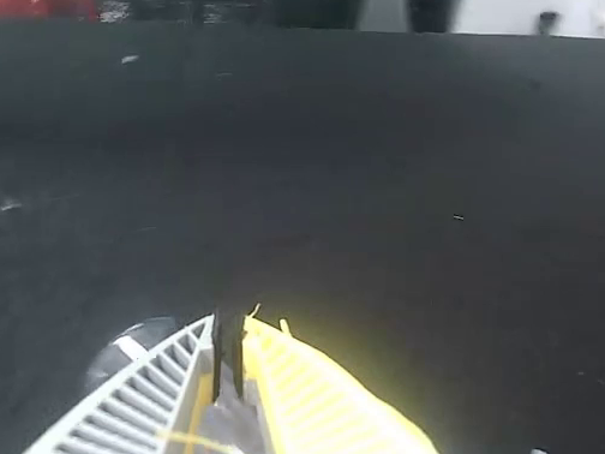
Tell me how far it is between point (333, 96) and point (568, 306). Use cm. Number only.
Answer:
19.1
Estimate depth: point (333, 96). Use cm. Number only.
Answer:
35.7
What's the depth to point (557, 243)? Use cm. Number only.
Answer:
27.2
